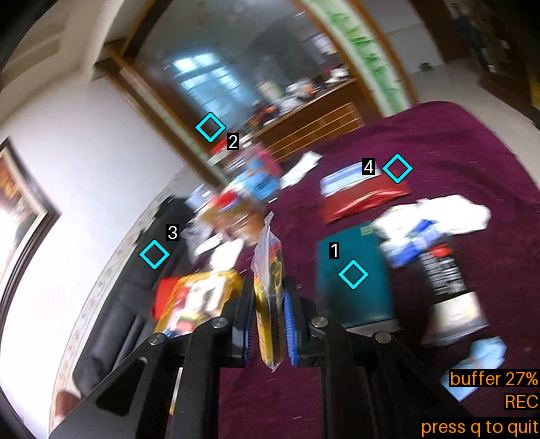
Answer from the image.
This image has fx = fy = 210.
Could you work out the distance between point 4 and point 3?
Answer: Roughly 145.1 cm
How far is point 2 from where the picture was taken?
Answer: Roughly 156.3 cm
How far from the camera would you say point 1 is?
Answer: Roughly 22.2 cm
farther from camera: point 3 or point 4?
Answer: Point 3
